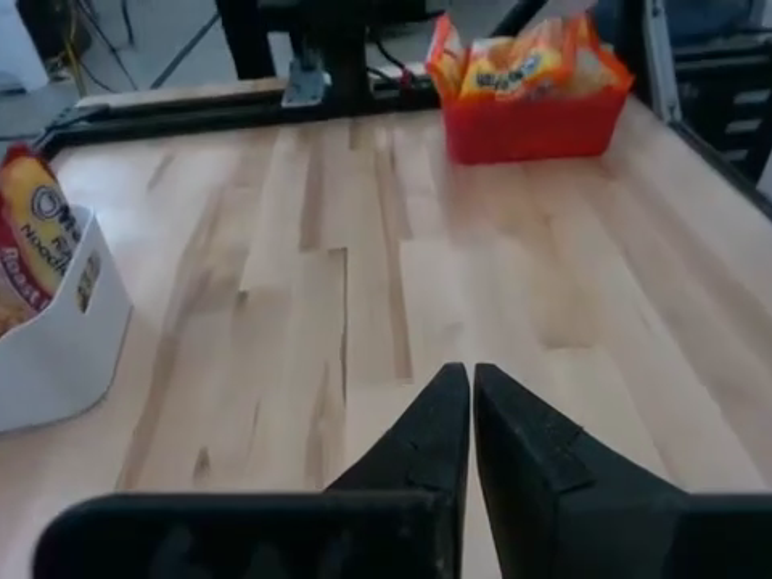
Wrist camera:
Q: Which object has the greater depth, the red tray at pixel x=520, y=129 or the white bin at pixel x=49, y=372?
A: The red tray
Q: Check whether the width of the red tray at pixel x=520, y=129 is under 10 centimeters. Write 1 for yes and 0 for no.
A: 1
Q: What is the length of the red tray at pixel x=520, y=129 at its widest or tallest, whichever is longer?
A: 17.0 centimeters
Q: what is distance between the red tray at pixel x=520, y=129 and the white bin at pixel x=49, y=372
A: 44.1 centimeters
